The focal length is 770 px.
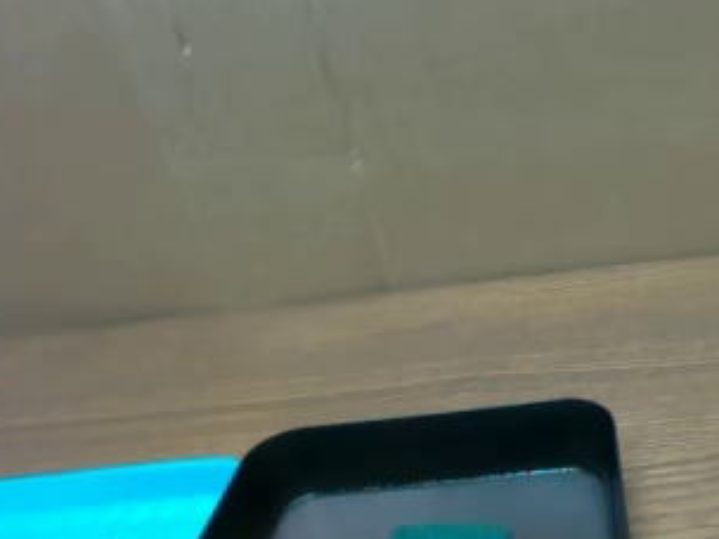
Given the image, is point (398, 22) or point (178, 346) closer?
point (398, 22)

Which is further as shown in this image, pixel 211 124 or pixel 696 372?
pixel 211 124

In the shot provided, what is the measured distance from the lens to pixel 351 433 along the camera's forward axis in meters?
0.403

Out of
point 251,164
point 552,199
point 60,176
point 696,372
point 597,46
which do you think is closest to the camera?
point 696,372

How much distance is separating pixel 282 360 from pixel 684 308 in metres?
0.296

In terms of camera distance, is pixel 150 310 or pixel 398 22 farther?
pixel 150 310

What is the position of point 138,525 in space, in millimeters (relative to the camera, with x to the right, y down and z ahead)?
(-117, 140, 438)

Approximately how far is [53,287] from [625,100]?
52.2 centimetres

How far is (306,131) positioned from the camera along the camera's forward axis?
2.008 feet

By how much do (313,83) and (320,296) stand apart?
182 millimetres

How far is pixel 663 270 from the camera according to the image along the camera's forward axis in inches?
22.48

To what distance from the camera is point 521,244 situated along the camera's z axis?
610mm

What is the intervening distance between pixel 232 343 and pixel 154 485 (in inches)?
7.45

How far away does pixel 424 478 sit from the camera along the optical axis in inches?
15.85

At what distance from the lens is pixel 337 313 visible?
64.4 cm

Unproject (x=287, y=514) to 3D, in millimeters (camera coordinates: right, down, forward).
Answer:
(-36, 129, 411)

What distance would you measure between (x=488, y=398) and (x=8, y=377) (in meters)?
0.420

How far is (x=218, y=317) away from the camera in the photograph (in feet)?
2.267

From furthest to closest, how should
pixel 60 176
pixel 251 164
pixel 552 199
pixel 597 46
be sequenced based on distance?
pixel 60 176 > pixel 251 164 > pixel 552 199 > pixel 597 46

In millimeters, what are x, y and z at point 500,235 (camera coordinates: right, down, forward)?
(114, -27, 610)

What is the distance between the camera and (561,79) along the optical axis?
1.786 feet

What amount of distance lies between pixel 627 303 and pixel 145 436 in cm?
34.3

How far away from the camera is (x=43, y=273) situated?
2.430 feet
